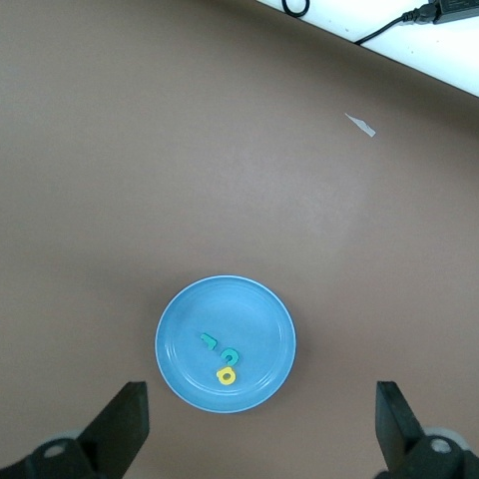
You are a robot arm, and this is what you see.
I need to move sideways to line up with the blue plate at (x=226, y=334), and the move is 0.080 metres left.
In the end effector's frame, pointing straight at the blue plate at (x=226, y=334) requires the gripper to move down.
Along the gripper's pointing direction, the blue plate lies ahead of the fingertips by 0.395 metres.
